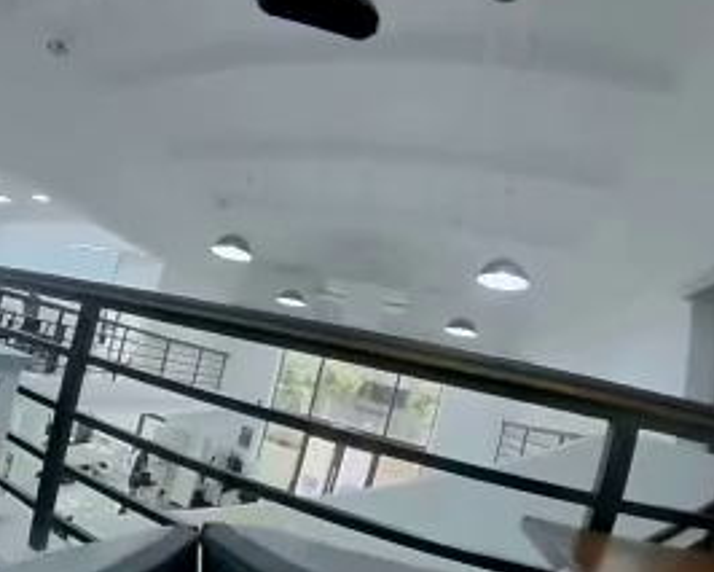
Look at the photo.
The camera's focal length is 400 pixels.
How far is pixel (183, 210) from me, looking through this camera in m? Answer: 5.48 m
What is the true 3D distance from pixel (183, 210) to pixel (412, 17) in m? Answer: 3.91 m
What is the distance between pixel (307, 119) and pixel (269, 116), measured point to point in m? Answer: 0.41 m
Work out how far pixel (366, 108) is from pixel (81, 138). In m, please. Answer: 3.02 m
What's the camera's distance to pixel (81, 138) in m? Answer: 3.61 m
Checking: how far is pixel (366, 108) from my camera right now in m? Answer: 4.12 m
